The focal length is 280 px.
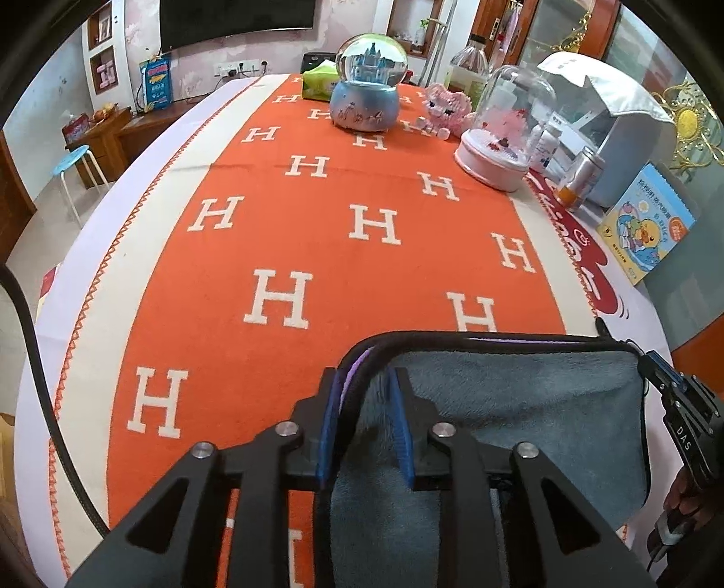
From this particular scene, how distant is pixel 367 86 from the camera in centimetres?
28.7

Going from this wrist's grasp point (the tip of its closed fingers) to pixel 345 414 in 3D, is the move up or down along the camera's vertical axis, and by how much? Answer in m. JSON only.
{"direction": "down", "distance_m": 0.023}

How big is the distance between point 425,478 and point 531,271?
0.852 ft

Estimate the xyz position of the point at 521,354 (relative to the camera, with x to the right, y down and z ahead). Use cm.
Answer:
(12.0, 3.6, 18.1)

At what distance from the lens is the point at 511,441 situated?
0.485 feet

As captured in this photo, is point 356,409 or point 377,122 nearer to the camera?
point 356,409

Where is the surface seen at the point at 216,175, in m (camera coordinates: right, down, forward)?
(-0.163, -0.148, 0.259)

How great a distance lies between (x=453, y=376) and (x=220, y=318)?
0.160m

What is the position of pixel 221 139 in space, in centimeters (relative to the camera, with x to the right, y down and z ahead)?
(-19.6, -23.6, 30.5)

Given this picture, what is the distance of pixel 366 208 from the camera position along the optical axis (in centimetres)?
25.4

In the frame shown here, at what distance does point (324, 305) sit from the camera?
195 mm

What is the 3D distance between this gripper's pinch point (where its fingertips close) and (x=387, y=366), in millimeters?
38

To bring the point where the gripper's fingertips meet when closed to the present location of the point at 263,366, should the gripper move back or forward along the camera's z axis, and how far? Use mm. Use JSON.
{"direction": "forward", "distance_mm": 35}

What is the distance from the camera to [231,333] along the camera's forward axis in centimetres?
17.4

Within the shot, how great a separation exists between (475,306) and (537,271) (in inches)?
4.27

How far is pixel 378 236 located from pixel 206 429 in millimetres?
200

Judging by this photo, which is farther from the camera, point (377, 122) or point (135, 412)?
point (377, 122)

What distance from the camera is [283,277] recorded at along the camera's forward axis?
201 millimetres

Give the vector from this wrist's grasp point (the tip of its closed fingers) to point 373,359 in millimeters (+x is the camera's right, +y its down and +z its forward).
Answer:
(8, -3, 34)

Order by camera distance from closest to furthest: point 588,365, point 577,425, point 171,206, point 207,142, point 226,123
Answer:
1. point 577,425
2. point 588,365
3. point 171,206
4. point 207,142
5. point 226,123

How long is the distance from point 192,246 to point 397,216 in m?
0.189

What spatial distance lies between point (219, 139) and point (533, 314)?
0.440 m

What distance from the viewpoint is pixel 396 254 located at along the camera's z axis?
229 mm

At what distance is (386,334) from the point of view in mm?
183

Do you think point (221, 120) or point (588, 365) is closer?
point (588, 365)

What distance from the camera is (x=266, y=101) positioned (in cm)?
39.1

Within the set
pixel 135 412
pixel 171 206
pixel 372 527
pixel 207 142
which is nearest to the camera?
pixel 372 527
